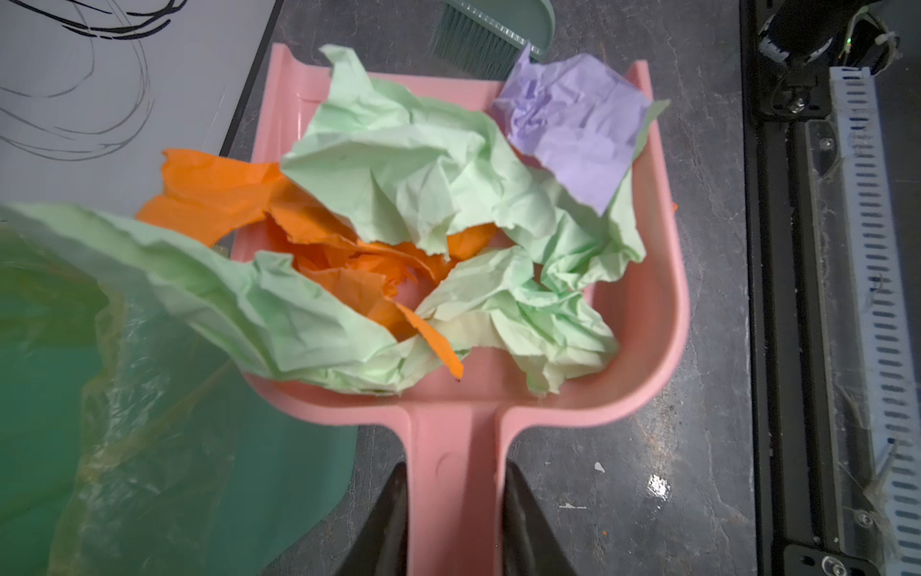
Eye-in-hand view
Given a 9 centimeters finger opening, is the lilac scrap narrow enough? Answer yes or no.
Yes.

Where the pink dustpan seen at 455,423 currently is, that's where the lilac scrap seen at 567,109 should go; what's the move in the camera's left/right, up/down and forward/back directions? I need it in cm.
left: 4.0 / down: 9.2 / back: 3.3

